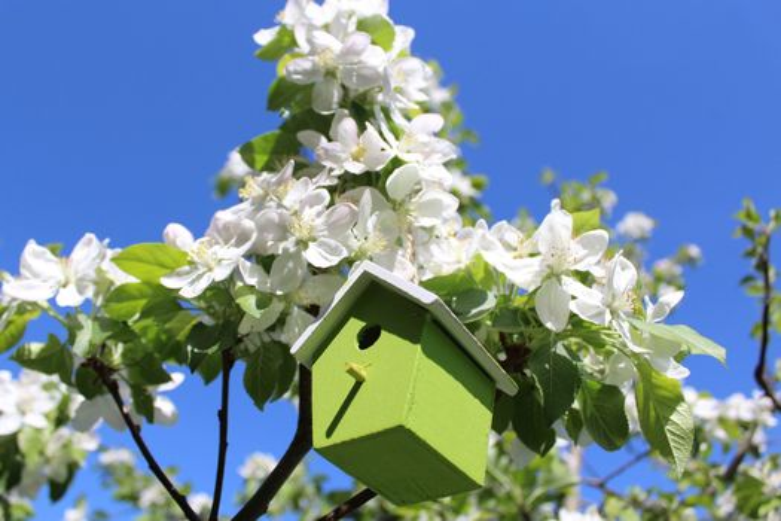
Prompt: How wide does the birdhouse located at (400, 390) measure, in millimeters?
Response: 70 mm

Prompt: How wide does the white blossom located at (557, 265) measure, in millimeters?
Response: 43 mm

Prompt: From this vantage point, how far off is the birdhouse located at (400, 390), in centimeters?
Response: 45.7 cm

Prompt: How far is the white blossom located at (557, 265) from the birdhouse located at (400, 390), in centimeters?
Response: 9.5 cm

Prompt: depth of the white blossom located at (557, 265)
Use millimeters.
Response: 513 mm

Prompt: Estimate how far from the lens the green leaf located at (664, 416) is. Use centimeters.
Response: 51.5 cm

